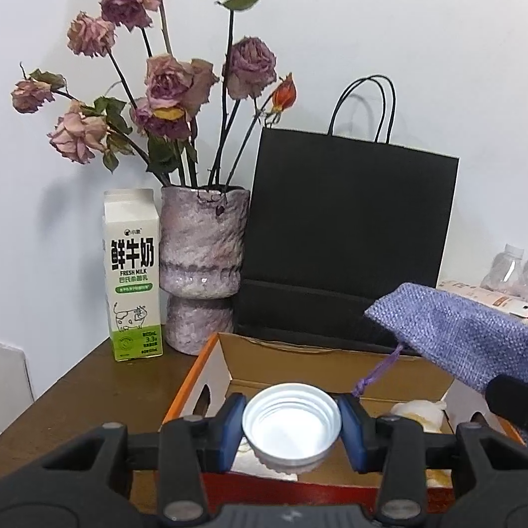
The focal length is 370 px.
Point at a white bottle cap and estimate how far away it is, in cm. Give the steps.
Position in the image: (291, 423)
Edge pixels: (266, 465), (312, 386)
Span in the image = sqrt((312 - 266)**2 + (465 - 386)**2) = 91 px
Actual span ~ 3.3 cm
Depth = focal length * actual span / span in the image = 370 * 3.3 / 91 = 13.4 cm
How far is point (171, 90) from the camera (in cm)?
32.5
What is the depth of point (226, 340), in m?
0.460
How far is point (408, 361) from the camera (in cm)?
46.0
